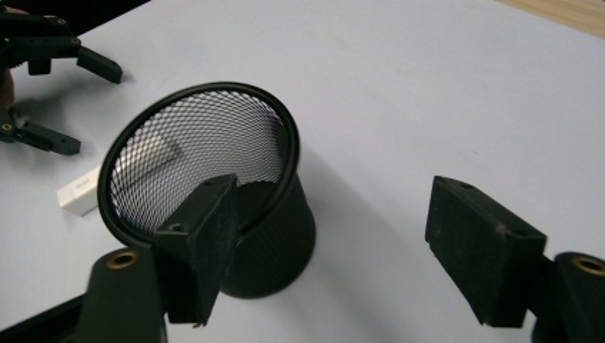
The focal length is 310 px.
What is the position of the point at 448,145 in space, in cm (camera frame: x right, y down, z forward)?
(11.3, -2.0, 23.9)

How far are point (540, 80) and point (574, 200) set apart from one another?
0.371 feet

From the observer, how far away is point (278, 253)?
0.169 meters

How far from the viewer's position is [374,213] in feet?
0.707

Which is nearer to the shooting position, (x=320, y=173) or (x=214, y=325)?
(x=214, y=325)

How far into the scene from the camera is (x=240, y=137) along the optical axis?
0.626ft

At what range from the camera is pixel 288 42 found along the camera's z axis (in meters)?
0.328

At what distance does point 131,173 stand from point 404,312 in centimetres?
16.8

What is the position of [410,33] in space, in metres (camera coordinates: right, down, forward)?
(0.110, -0.139, 0.313)

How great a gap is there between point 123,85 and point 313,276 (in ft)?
0.935

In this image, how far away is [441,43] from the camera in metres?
0.299

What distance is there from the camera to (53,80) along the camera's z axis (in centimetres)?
35.0

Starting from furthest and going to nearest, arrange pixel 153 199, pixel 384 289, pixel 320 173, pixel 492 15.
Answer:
pixel 492 15 → pixel 320 173 → pixel 384 289 → pixel 153 199

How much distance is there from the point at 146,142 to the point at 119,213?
0.145 feet

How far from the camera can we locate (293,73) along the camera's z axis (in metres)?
0.301

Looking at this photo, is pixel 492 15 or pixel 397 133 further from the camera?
pixel 492 15

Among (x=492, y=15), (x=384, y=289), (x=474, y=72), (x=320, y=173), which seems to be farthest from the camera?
(x=492, y=15)

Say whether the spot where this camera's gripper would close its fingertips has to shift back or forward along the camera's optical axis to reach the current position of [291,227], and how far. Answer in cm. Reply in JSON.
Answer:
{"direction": "forward", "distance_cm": 5.7}

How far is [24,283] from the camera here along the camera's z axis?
8.79 inches

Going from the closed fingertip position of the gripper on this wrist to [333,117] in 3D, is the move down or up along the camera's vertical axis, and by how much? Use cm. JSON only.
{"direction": "up", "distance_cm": 5.2}

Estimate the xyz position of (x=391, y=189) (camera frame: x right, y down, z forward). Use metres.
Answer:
(0.065, 0.013, 0.225)

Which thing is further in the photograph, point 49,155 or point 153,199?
point 49,155

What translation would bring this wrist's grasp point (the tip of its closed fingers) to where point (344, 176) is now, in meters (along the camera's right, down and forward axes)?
(0.023, -0.003, 0.122)

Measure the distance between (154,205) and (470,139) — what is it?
226 millimetres

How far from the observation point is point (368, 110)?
0.266 metres

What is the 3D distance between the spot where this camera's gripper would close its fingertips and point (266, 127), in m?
0.074

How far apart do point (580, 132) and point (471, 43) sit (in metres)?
0.122
